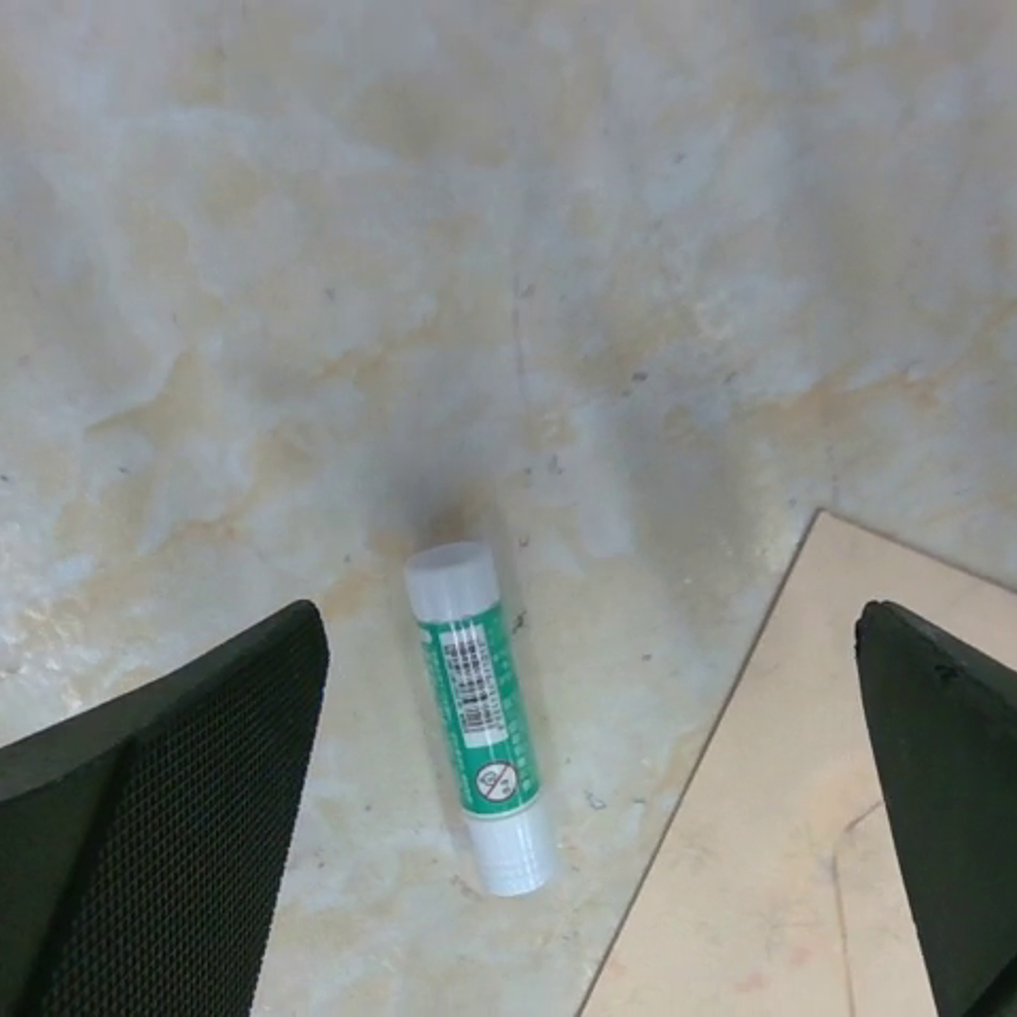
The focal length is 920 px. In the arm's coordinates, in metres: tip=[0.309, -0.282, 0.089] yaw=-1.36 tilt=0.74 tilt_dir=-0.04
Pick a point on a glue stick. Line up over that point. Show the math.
Glue stick: at (450, 573)
Going straight down, the gripper lands at: (527, 546)
Gap right in the image: about -0.020 m
Gap up in the image: about -0.002 m
Image right, in the arm's axes = (cos(yaw), sin(yaw)) = (cos(-1.36), sin(-1.36)) = (0.209, -0.978)
Image up, in the arm's axes = (-sin(yaw), cos(yaw)) = (0.978, 0.209)
Move = gap right * image right + gap up * image up = -0.020 * (0.209, -0.978) + (-0.002) * (0.978, 0.209) = (-0.006, 0.019) m
Goal = tip + move = (0.309, -0.282) + (-0.006, 0.019) = (0.303, -0.263) m
Distance to move = sqrt((-0.006)^2 + 0.019^2) = 0.01992 m
Lined up before the move (within 0.02 m)? 0.01992 < 0.02, so yes
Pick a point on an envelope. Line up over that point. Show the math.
Envelope: at (768, 926)
Going straight down, the gripper lands at: (527, 546)
Gap right in the image: about 0.066 m
Gap up in the image: about -0.111 m
Image right, in the arm's axes = (cos(yaw), sin(yaw)) = (cos(-1.36), sin(-1.36)) = (0.209, -0.978)
Image up, in the arm's axes = (-sin(yaw), cos(yaw)) = (0.978, 0.209)
Move = gap right * image right + gap up * image up = 0.066 * (0.209, -0.978) + (-0.111) * (0.978, 0.209) = (-0.095, -0.088) m
Goal = tip + move = (0.309, -0.282) + (-0.095, -0.088) = (0.214, -0.370) m
Distance to move = sqrt((-0.095)^2 + (-0.088)^2) = 0.129 m
Lined up before the move (within 0.02 m)? 0.129 >= 0.02, so no
